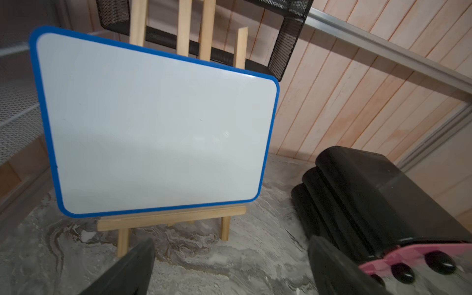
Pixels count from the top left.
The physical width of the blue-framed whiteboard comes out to 192 mm.
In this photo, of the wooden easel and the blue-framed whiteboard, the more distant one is the wooden easel.
